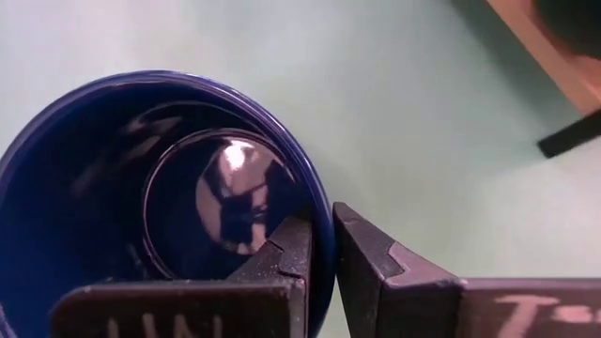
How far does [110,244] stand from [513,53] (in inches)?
9.58

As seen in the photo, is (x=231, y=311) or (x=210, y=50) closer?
(x=231, y=311)

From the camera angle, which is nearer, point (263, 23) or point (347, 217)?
point (347, 217)

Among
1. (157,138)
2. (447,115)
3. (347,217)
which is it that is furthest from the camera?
(447,115)

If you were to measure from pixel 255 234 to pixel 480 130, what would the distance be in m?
0.14

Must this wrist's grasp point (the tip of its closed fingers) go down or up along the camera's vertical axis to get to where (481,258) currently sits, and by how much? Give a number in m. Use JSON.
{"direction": "down", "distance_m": 0.027}

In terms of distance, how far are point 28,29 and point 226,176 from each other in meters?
0.26

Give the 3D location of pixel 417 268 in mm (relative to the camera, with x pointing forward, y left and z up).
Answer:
(64, -24, -21)

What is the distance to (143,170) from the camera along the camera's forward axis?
5.41 inches

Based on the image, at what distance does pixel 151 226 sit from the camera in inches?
5.66

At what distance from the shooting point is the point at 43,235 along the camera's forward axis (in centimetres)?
10.7

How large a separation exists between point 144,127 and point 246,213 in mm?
56

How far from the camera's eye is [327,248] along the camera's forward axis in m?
0.09

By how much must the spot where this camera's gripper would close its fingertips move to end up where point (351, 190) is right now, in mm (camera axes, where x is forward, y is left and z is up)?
(68, -19, 7)

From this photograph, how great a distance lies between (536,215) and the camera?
0.16m

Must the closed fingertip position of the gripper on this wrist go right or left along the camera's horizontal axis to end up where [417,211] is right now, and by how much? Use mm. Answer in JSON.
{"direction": "right", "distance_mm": 54}

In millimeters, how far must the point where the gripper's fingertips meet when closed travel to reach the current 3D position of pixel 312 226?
24

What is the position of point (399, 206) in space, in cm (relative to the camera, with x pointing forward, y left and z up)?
(17.1, -5.6, -2.0)

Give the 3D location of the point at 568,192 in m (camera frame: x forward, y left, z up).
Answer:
(0.160, -0.142, -0.012)

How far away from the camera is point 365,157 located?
18.2cm

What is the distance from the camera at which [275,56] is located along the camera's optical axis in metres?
0.21

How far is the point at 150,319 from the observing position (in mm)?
34

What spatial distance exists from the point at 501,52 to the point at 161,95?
198mm

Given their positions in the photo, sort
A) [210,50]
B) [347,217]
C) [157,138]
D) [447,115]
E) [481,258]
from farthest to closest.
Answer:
[210,50] > [447,115] > [481,258] > [157,138] > [347,217]

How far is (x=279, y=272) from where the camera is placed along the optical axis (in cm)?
6.1

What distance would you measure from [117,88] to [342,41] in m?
0.16

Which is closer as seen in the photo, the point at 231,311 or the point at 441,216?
the point at 231,311
